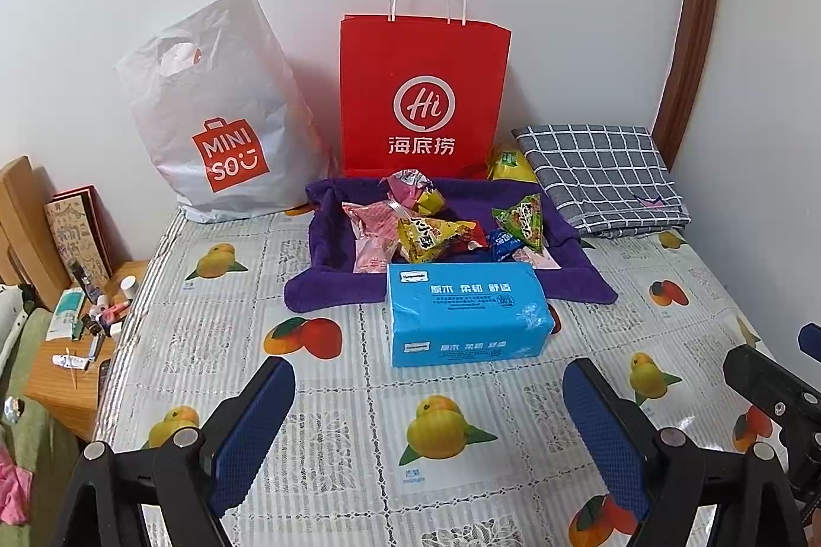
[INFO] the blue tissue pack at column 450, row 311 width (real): 0.10 m
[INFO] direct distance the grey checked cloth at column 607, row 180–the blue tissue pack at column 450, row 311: 0.45 m
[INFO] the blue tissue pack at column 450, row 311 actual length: 0.15 m
